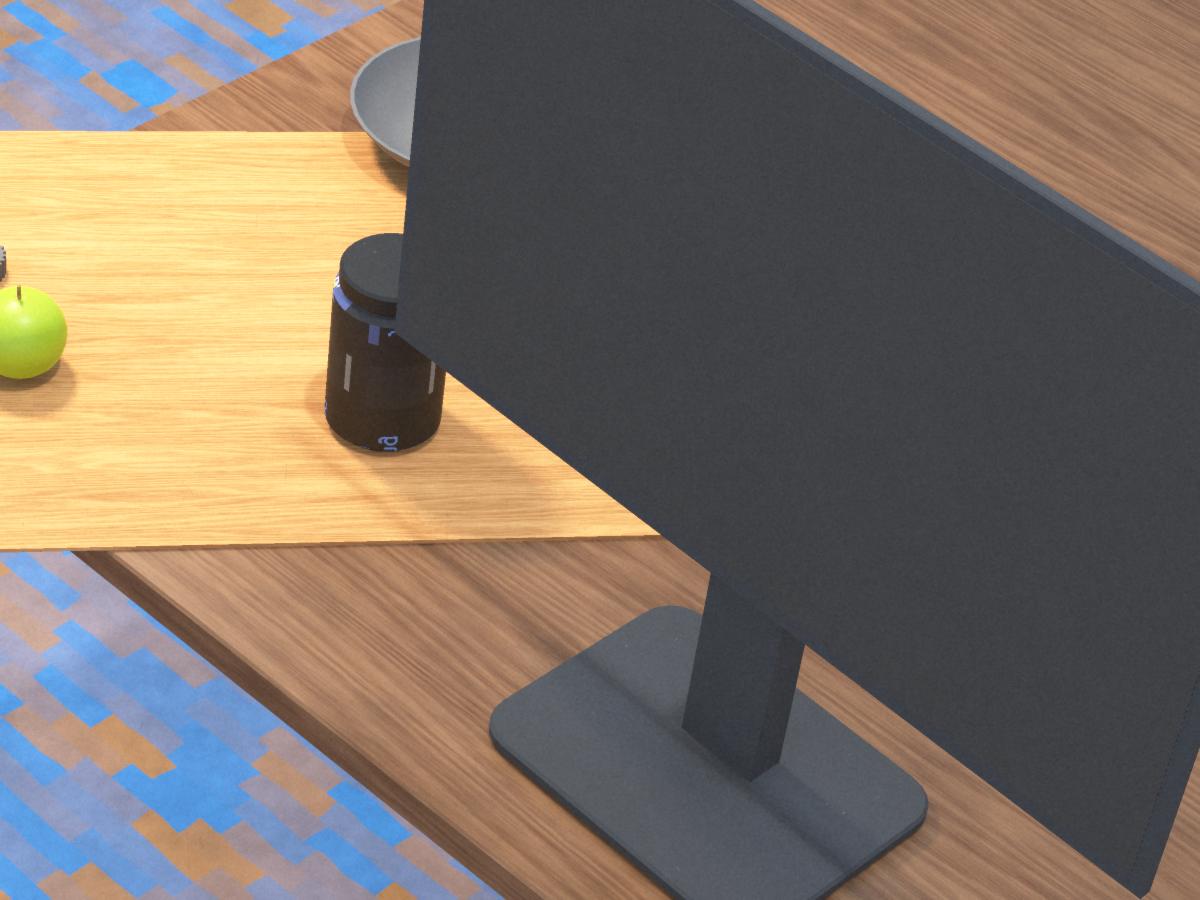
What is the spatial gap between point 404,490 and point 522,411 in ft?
0.64

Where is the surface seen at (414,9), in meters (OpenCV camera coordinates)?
(-0.141, -0.334, 2.360)

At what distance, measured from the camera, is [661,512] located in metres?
1.72

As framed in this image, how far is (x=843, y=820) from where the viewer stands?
1.77 m

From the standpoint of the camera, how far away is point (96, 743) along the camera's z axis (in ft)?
9.65

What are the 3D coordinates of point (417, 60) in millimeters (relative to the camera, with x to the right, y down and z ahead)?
(-133, -283, 2260)

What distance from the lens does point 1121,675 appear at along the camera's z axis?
1508mm

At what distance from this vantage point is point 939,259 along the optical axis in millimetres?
1480

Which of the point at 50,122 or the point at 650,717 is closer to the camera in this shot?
the point at 650,717

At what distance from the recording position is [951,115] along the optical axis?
7.659 feet

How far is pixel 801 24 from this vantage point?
94.70 inches

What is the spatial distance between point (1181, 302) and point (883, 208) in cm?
17.3

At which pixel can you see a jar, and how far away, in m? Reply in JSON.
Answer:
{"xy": [376, 360], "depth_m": 1.916}

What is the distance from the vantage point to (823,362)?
157.1 centimetres

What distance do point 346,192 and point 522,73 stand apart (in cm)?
54.1

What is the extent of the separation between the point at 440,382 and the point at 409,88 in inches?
14.60

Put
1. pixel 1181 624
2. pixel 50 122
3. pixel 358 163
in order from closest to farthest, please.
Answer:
pixel 1181 624 < pixel 358 163 < pixel 50 122

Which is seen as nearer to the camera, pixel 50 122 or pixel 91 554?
pixel 91 554
